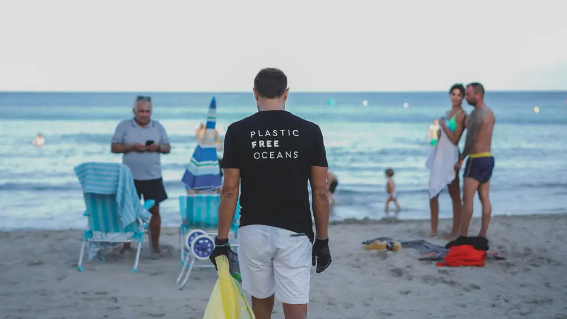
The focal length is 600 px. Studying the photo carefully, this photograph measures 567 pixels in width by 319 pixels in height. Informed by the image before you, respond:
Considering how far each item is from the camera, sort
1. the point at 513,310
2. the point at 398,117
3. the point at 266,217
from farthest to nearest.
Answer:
the point at 398,117 → the point at 513,310 → the point at 266,217

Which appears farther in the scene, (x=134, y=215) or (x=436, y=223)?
(x=436, y=223)

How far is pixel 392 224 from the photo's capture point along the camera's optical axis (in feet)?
27.9

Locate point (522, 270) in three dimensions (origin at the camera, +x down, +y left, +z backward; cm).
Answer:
(108, -232, -581)

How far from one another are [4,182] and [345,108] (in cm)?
4516

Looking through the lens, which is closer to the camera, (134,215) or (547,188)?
(134,215)

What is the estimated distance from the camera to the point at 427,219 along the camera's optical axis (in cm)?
887

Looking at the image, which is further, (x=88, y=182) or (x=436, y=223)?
(x=436, y=223)

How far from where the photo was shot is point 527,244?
6977 millimetres

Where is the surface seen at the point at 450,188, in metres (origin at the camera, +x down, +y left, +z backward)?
(0.34, -1.98, -7.12)

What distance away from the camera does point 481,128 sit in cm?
645

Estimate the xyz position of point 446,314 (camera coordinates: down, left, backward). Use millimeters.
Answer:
(1172, -1237, -4531)

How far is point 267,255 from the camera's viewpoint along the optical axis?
2822mm

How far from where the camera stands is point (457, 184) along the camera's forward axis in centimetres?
709

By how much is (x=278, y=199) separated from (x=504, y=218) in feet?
23.1

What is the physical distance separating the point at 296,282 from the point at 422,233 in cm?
521

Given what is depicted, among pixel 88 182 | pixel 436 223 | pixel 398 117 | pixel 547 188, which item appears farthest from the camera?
pixel 398 117

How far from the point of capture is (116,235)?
6.69 m

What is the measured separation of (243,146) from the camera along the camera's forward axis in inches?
108

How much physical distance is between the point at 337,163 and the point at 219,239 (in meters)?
17.0

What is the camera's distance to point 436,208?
7332 mm

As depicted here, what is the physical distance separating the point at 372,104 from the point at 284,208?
6307cm

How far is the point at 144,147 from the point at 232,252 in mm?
3160
